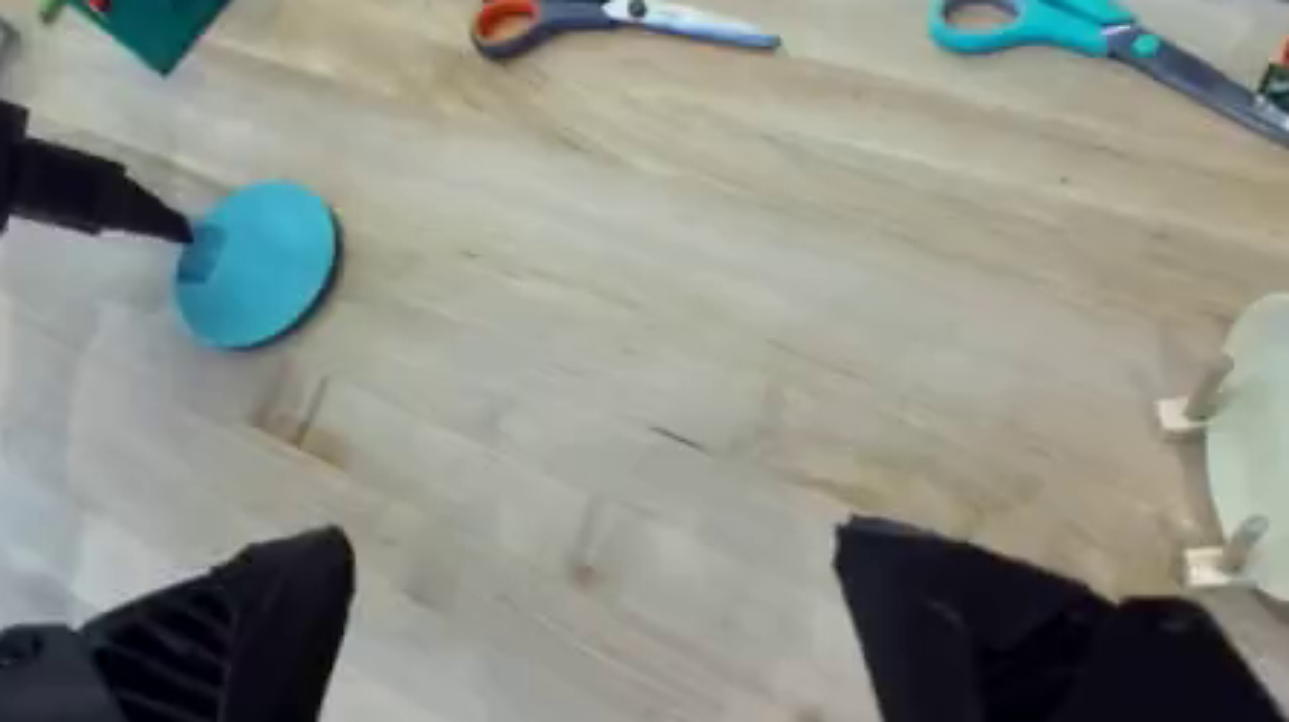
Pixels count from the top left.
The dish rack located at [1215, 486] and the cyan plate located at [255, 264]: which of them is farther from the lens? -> The more distant is the cyan plate.
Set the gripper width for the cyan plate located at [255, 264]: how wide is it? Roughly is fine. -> About 5 inches.
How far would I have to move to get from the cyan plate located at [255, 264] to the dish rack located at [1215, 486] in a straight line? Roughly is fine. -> I'd say 21 inches.
